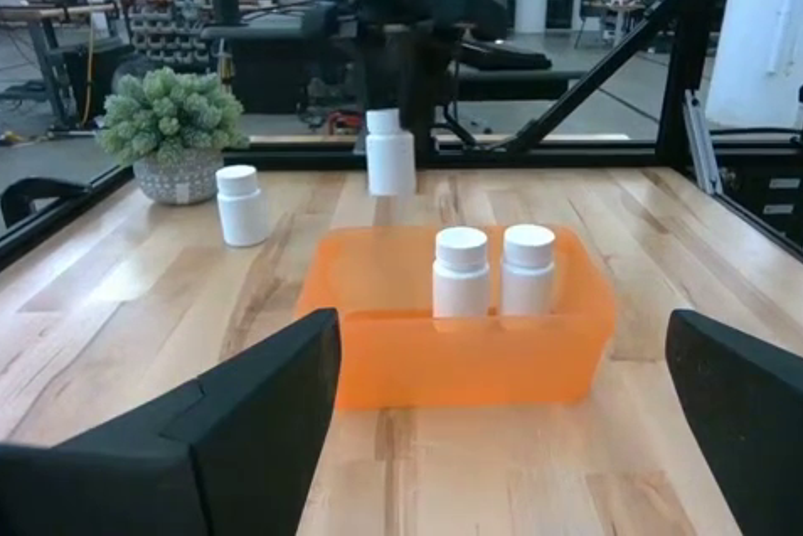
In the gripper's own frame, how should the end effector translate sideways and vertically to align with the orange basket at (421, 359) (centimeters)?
It's 3.2 centimeters left and 12.5 centimeters down.
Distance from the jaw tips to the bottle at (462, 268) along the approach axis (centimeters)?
Around 24.1 centimeters to go.
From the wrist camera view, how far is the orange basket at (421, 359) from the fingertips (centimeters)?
Looks like 22.7 centimeters.
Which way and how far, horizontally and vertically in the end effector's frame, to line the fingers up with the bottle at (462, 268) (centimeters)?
Move the gripper 0.8 centimeters left and 8.9 centimeters down.
